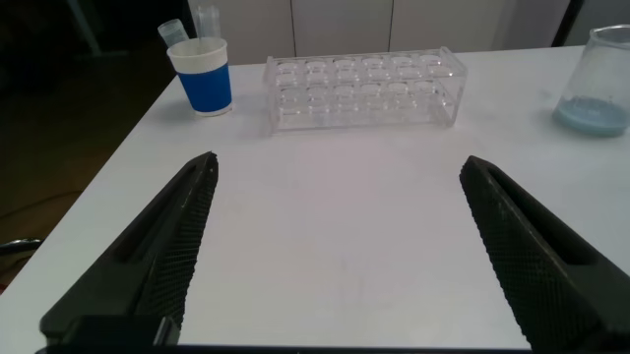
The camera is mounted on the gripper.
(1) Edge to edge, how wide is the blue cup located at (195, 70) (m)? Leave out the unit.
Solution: 0.063
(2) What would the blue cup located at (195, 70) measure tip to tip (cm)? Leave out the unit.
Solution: 10.6
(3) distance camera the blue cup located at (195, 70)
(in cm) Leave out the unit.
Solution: 41.1
